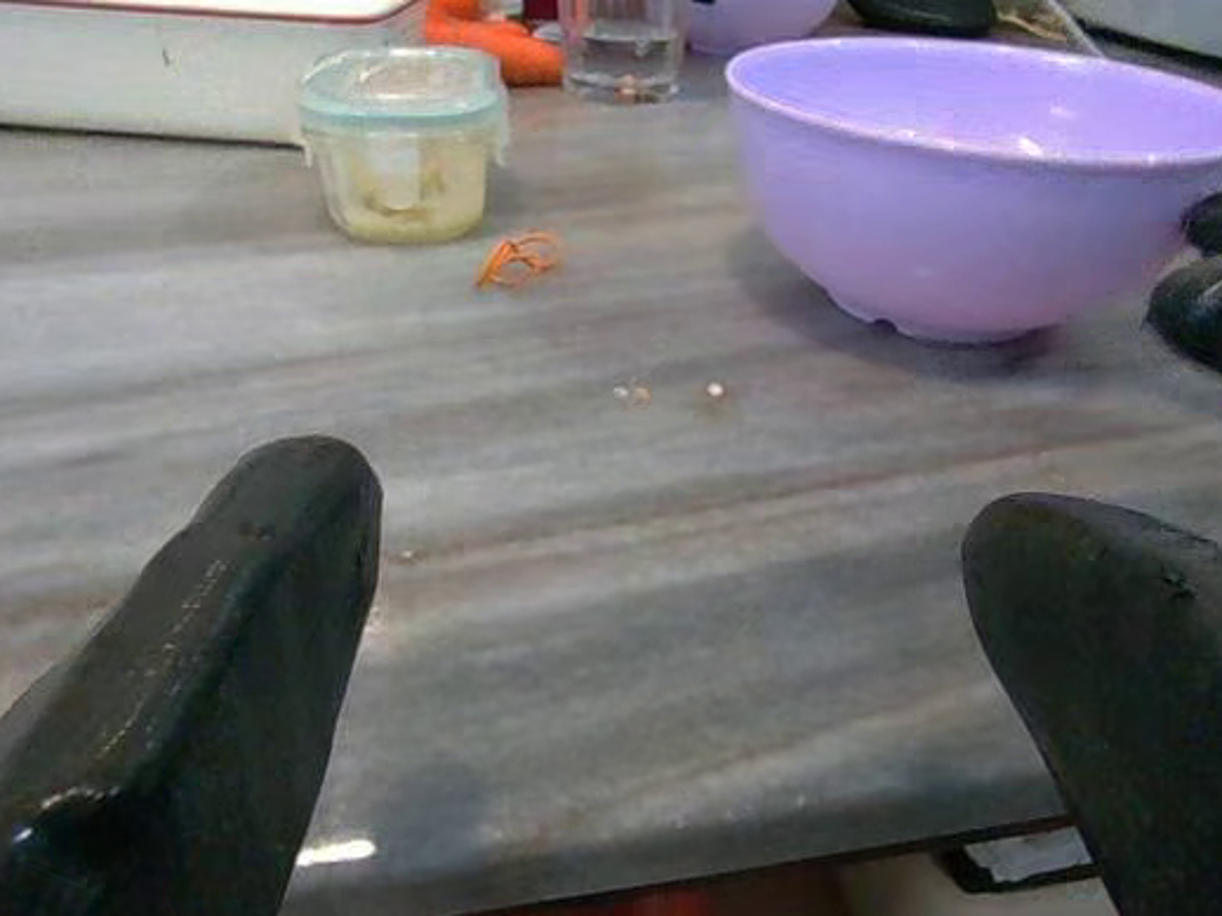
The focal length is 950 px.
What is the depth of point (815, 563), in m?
0.196
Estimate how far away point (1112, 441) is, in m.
0.238
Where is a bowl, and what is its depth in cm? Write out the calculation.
Location: (968, 189)
Endpoints: (748, 180), (1190, 205)
Span in pixels = sqrt((1190 - 748)^2 + (205 - 180)^2) = 443 px
Physical span: about 10.7 cm
Distance from the camera = focal length * physical span / span in pixels = 950 * 10.7 / 443 = 22.9 cm
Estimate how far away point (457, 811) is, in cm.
14.7
